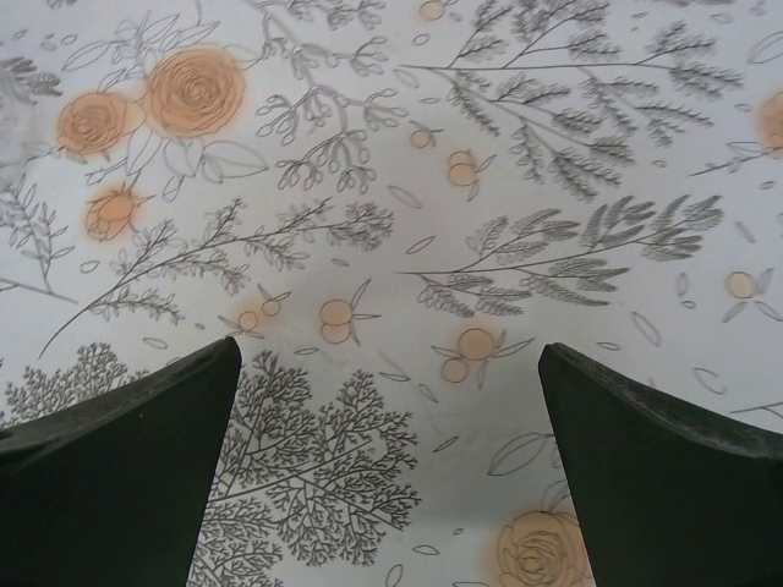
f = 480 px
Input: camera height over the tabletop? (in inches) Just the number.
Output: 6.3
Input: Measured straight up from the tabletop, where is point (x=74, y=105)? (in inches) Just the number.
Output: 0.0
